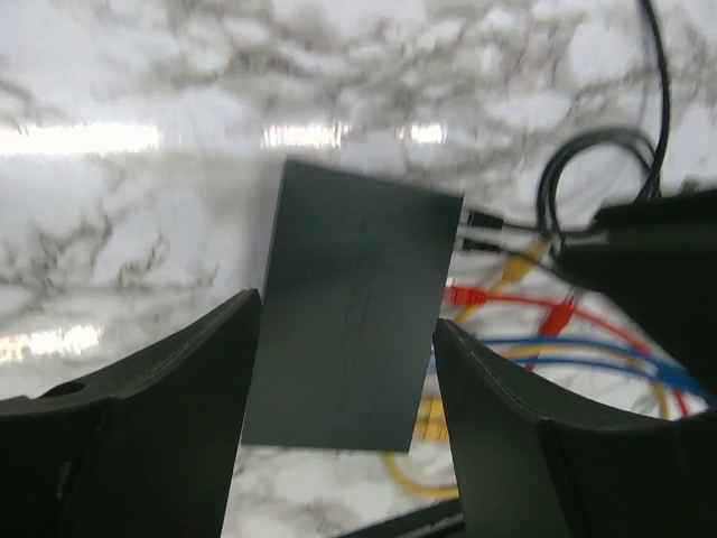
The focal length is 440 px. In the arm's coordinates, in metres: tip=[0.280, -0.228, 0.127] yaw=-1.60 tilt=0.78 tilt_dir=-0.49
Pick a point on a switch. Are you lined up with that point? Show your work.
Switch: at (353, 304)
Spot straight below the gripper: (282, 281)
Gap right in the picture ~ 0.038 m
Gap up in the picture ~ -0.015 m
Picture right, in the arm's axes = (cos(yaw), sin(yaw)) = (cos(-1.60), sin(-1.60)) = (-0.029, -1.000)
Picture up, in the arm's axes = (-sin(yaw), cos(yaw)) = (1.000, -0.029)
Move = gap right * picture right + gap up * picture up = 0.038 * (-0.029, -1.000) + (-0.015) * (1.000, -0.029) = (-0.016, -0.038) m
New position = tip + move = (0.280, -0.228) + (-0.016, -0.038) = (0.264, -0.266) m
Length of the move = sqrt((-0.016)**2 + (-0.038)**2) = 0.041 m
Lined up (within 0.02 m)? 0.041 >= 0.02, so no
